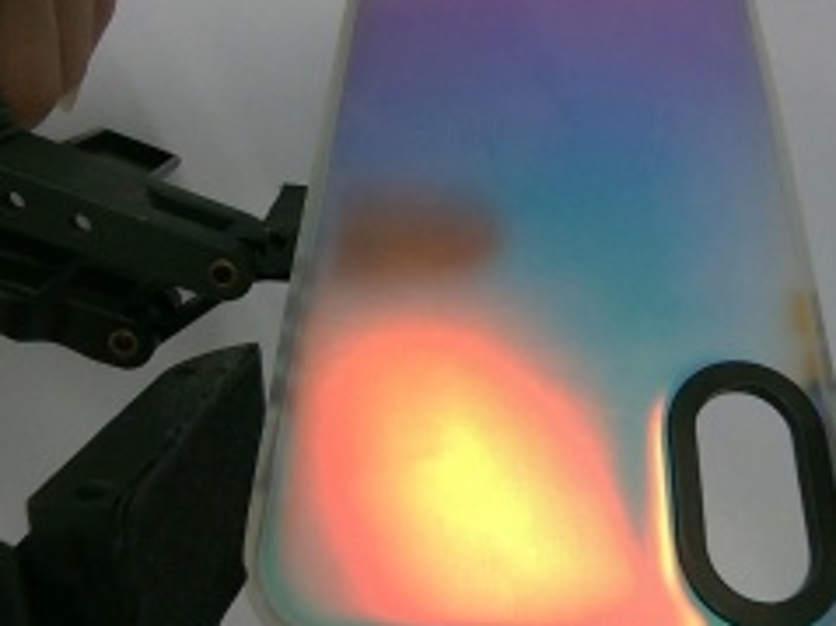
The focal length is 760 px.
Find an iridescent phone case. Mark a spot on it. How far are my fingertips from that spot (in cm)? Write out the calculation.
Where the fingertips would meet: at (544, 382), depth ≈ 11.2 cm
Iridescent phone case: at (554, 285), depth ≈ 9.2 cm
Ahead = object depth - fingertip depth = 9.2 - 11.2 = -2.0 cm
Right of the fingertips ≈ 0.0 cm
Down from the fingertips ≈ -1.3 cm
Straight-line distance = √(ahead² + right² + down²) = √((-2.0)² + 0.0² + (-1.3)²) = 2.4 cm
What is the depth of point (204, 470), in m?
0.070
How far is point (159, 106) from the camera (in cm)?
25.6
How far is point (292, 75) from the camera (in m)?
0.259
